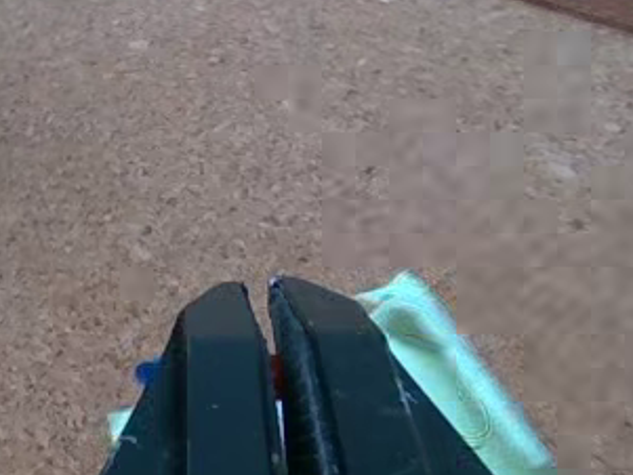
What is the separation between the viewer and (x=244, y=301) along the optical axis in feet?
0.30

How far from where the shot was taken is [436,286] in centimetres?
17.1

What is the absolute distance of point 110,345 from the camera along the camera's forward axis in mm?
159

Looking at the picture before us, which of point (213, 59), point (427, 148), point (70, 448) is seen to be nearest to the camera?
point (70, 448)

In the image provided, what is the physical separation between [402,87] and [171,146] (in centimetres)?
6.2

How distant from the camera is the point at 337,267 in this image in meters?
0.17

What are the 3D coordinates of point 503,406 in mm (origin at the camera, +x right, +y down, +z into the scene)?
(29, 26, 136)

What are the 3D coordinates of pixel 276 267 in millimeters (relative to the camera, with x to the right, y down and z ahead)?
(-9, 6, 174)

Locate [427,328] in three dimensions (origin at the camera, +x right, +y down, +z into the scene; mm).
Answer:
(18, 15, 143)

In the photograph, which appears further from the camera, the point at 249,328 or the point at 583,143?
the point at 583,143

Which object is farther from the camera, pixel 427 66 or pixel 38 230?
pixel 427 66

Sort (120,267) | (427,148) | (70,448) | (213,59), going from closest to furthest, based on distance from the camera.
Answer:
1. (70,448)
2. (120,267)
3. (427,148)
4. (213,59)

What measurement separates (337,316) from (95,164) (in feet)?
0.41

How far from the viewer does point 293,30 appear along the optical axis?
0.783ft

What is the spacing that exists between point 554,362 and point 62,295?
96 millimetres

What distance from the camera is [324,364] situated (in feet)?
0.26

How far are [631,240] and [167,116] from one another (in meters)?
0.11

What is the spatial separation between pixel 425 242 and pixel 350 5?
0.10 m

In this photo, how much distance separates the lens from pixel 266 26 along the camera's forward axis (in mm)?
240

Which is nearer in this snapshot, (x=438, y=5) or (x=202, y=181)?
(x=202, y=181)

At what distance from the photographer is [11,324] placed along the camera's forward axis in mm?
162

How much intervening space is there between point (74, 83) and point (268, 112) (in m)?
0.06

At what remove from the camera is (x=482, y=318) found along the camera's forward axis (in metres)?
0.17
